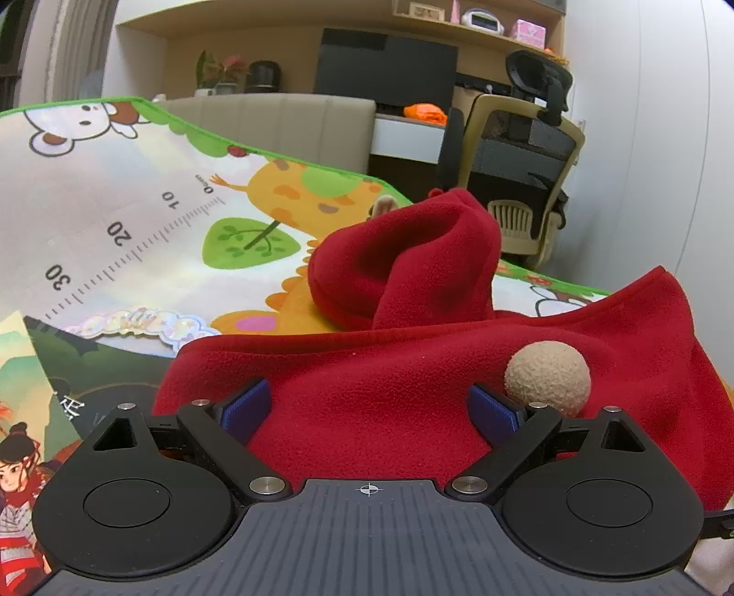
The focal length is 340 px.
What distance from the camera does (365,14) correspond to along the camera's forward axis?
1.254 meters

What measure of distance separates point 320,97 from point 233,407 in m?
1.365

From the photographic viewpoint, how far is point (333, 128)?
3.944 ft

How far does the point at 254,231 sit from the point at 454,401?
1.438 ft

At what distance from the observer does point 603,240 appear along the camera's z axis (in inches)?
42.54

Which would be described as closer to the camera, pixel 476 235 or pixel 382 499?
pixel 382 499

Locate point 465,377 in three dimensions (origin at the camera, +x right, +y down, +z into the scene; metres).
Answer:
(0.041, 0.031, 0.137)

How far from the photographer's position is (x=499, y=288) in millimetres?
442

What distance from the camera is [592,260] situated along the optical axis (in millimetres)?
1142

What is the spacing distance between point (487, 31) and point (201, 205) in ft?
5.674

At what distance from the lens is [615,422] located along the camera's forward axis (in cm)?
7.7

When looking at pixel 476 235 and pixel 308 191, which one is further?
pixel 308 191

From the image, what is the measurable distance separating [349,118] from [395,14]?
736 millimetres

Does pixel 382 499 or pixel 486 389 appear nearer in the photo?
pixel 382 499

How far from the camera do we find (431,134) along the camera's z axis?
1.266 meters

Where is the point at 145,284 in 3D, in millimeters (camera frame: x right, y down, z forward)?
(-242, -21, 316)

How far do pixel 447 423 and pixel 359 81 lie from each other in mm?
1737

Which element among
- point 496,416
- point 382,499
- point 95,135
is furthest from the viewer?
point 95,135

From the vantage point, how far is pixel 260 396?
117 mm

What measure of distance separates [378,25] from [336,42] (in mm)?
258

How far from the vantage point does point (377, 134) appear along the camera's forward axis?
4.185 feet

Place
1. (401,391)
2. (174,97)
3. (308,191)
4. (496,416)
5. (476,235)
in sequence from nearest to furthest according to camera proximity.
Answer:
(496,416)
(401,391)
(476,235)
(308,191)
(174,97)

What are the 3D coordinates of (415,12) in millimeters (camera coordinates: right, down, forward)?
(251, -1548, 1315)
